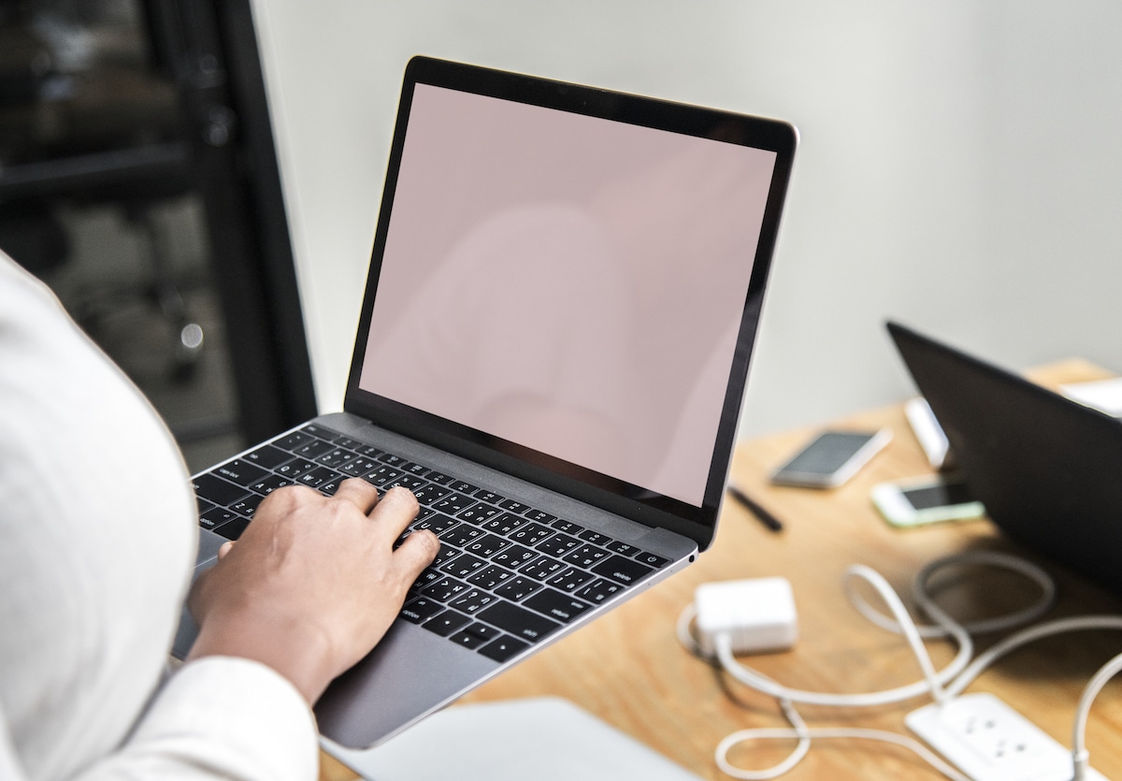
Between the white power adapter and the laptop keyboard, which is at greater depth? -> The white power adapter.
For this image, determine the depth of the white smartphone at (831, 458). Round it. -> Around 131 centimetres.
Please report the distance between the lens and the keyboard key at (518, 621). Round it. -> Around 83 centimetres.
